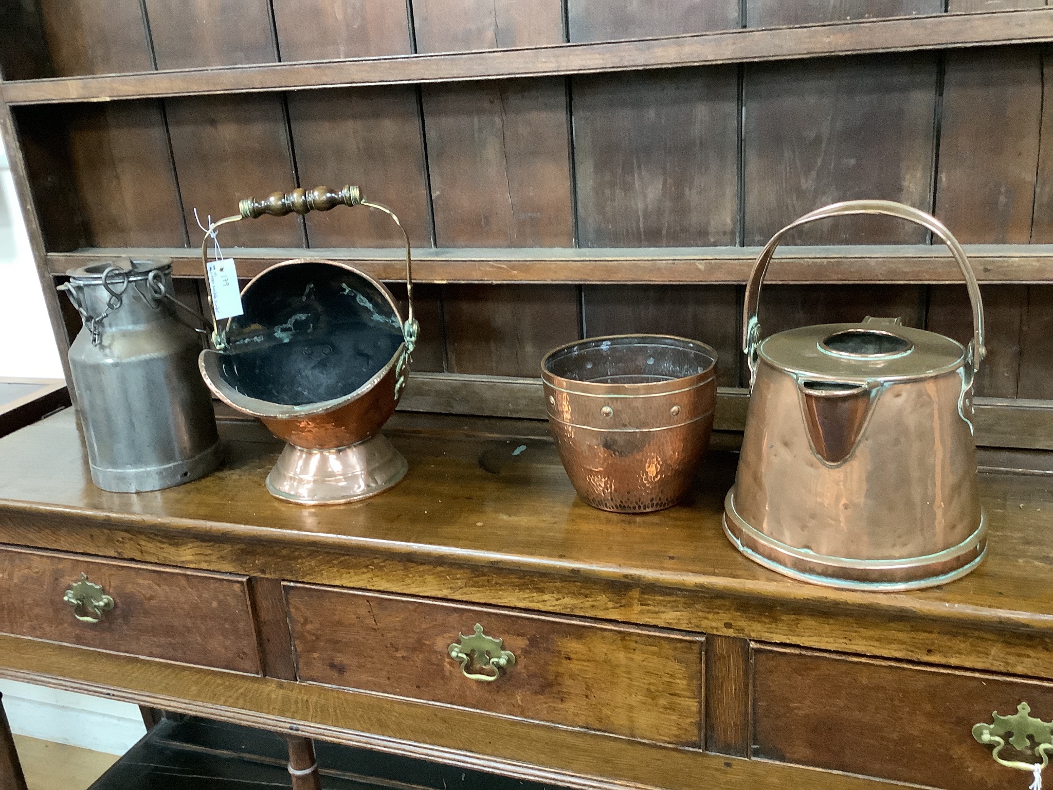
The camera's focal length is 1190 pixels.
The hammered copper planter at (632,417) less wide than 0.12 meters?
No.
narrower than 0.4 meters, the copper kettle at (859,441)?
Yes.
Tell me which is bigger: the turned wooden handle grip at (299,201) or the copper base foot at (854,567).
copper base foot
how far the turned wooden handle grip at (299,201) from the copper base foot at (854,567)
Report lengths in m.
0.90
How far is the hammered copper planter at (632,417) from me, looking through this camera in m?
1.53
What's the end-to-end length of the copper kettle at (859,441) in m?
0.46
